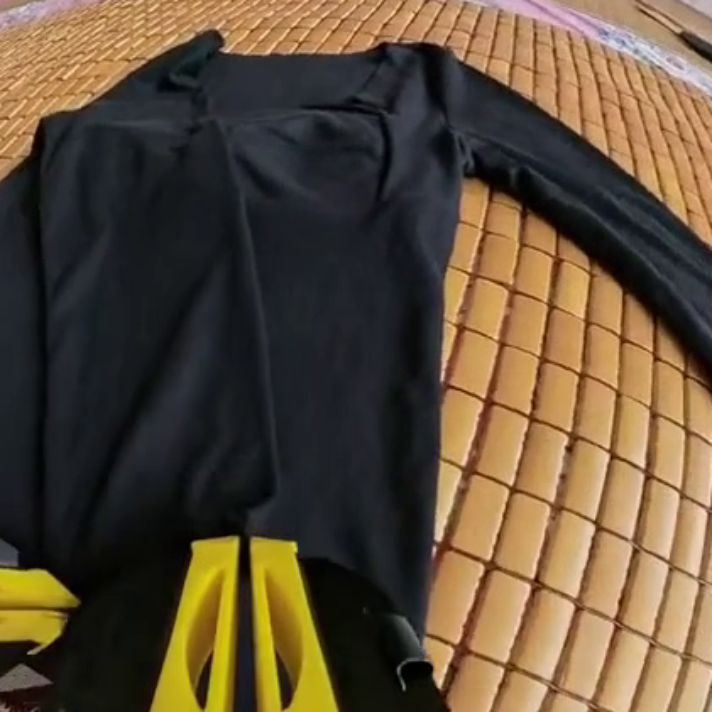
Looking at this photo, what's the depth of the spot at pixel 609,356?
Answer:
Roughly 27.9 cm.
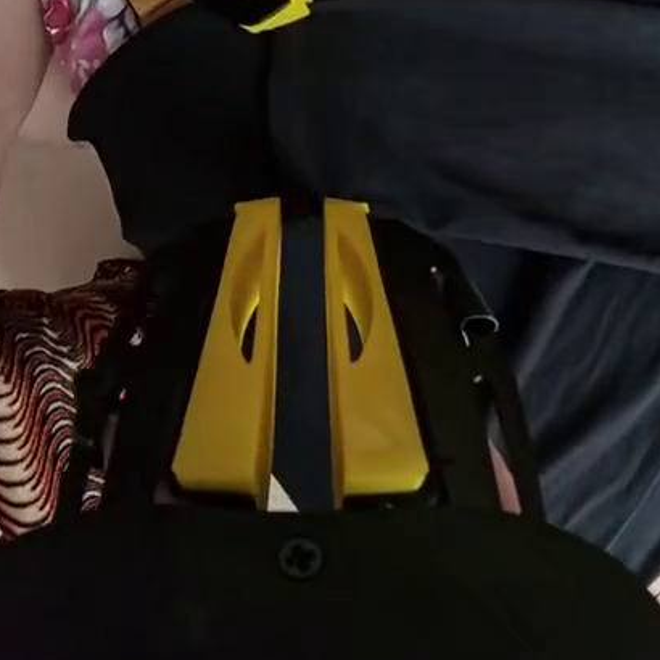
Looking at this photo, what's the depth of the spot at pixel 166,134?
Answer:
Roughly 18.8 cm.
